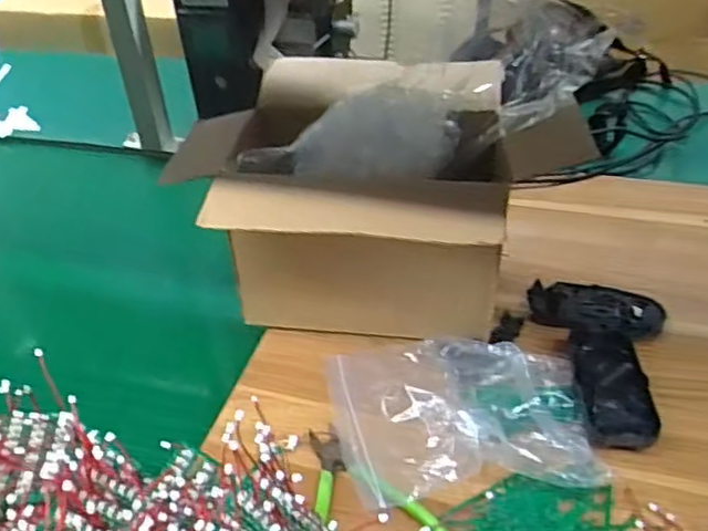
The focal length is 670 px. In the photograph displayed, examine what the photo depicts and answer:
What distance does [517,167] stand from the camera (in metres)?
0.515

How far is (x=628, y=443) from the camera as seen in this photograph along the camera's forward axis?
50.9 cm

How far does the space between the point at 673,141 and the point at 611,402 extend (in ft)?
1.589

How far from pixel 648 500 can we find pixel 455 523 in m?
0.138

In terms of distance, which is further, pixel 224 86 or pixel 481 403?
pixel 224 86

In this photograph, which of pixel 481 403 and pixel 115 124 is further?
pixel 115 124

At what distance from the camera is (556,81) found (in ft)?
1.872

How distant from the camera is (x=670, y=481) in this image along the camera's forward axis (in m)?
0.512

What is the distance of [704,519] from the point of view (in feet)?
1.589

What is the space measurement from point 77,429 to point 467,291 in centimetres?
32.9

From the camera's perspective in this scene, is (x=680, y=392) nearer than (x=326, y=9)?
Yes

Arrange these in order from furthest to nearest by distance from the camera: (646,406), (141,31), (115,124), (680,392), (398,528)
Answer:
(115,124)
(141,31)
(680,392)
(646,406)
(398,528)

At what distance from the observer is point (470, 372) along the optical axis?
560 mm

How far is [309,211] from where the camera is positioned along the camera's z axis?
0.513m

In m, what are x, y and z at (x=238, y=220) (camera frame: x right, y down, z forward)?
(-0.087, -0.034, 0.499)

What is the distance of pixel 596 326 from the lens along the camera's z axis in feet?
1.942

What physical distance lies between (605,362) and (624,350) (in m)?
0.018

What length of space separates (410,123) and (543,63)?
135 millimetres

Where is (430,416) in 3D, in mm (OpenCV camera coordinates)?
(61, 120, 540)

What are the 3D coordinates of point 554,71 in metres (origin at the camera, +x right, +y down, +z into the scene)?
(0.168, -0.163, 0.575)

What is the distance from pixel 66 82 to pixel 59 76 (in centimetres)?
4.1

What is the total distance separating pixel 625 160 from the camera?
88.1 cm

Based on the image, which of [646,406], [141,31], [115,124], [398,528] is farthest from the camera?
[115,124]
